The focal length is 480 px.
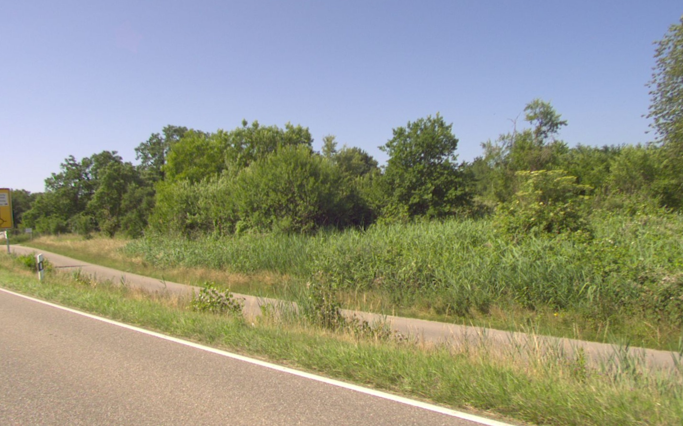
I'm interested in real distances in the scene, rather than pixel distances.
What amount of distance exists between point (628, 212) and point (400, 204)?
40.8 feet

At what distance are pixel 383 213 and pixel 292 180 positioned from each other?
7.35 metres

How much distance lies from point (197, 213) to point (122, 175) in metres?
53.9

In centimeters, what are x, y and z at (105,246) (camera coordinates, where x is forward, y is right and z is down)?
(3960, -2020, 278)

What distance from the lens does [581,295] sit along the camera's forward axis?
42.1ft

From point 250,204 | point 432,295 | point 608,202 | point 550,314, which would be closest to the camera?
point 550,314

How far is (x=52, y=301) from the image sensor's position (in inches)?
386

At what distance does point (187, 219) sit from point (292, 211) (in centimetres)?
1103

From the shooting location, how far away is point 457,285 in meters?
15.7

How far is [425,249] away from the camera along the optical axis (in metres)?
19.6

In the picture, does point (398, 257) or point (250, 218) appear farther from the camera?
point (250, 218)

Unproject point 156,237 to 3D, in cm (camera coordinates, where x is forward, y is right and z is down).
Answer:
(3410, -1350, 172)

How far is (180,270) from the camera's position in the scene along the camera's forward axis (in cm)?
2548

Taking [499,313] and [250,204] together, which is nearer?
[499,313]

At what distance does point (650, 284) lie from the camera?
39.9ft

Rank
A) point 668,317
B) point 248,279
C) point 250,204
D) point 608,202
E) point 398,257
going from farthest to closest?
point 608,202
point 250,204
point 248,279
point 398,257
point 668,317

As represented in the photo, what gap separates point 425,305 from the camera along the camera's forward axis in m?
15.1

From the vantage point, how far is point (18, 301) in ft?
32.3

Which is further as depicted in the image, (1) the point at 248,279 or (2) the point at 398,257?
(1) the point at 248,279

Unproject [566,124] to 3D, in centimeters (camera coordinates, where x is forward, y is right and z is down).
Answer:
(3227, 1452, -555)

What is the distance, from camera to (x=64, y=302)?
9864 mm

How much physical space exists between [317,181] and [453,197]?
9703mm

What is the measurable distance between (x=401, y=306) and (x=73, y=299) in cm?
972
